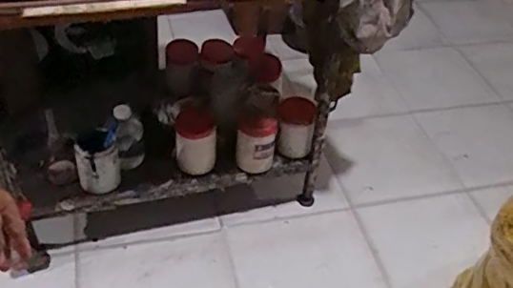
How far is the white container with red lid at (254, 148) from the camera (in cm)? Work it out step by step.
Endpoints: (256, 115), (256, 174)
True size: about 15.5 cm
Apparent size = 174 - 115 = 59 px
Focal length: about 550 px
Depth = focal length * true size / apparent size = 550 * 15.5 / 59 = 144.5 cm
